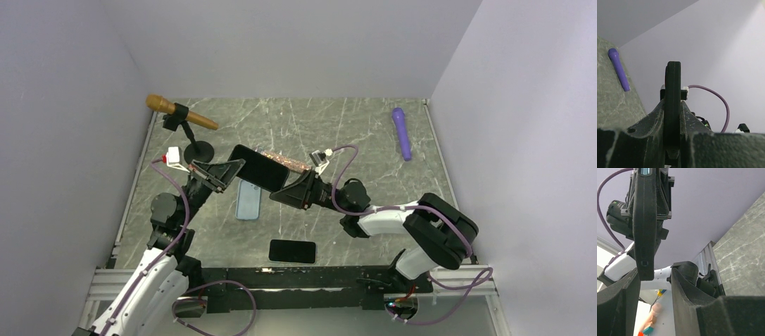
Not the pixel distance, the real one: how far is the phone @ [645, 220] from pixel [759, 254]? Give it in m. ~0.411 m
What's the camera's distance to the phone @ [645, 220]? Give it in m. ~0.073 m
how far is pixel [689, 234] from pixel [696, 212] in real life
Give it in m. ~0.107 m
